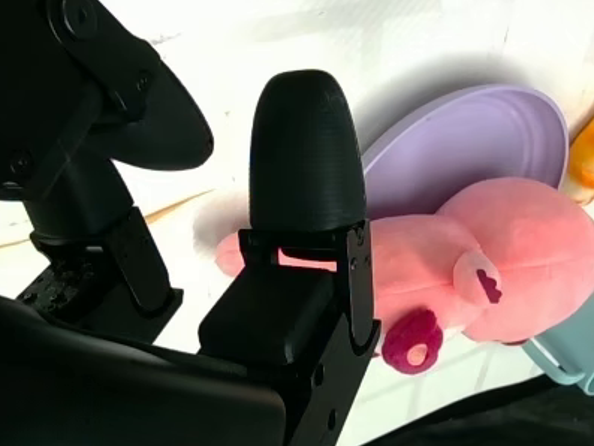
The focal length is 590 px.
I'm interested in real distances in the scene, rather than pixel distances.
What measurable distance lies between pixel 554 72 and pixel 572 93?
0.03 m

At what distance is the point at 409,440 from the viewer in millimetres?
889

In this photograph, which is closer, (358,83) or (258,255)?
(258,255)

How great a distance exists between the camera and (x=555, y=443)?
0.90m

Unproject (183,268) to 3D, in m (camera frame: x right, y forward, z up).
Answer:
(-0.065, 0.337, -0.026)

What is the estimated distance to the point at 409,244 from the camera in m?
0.32

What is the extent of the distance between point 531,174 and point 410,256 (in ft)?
0.53

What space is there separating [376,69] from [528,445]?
0.79m

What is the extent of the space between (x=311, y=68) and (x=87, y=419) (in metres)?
0.27

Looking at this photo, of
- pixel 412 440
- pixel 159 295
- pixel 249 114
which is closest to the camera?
pixel 159 295

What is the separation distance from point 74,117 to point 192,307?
281mm

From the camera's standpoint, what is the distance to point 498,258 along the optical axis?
1.106 feet

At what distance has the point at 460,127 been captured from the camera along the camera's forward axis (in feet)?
1.23

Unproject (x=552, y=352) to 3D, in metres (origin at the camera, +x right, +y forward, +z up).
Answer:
(0.228, 0.518, -0.116)

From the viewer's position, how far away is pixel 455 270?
1.028 ft

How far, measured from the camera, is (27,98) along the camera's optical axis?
8.0 centimetres

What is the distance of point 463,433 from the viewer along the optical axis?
90.1cm

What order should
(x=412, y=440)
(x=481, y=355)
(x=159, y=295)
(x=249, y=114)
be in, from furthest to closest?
(x=412, y=440)
(x=481, y=355)
(x=249, y=114)
(x=159, y=295)

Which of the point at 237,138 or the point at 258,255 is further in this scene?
the point at 237,138

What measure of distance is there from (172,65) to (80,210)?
0.580 ft

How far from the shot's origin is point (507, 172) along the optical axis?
1.378 feet

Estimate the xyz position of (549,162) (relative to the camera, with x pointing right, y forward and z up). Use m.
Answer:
(0.178, 0.417, 0.042)

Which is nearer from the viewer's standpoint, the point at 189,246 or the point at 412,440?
the point at 189,246
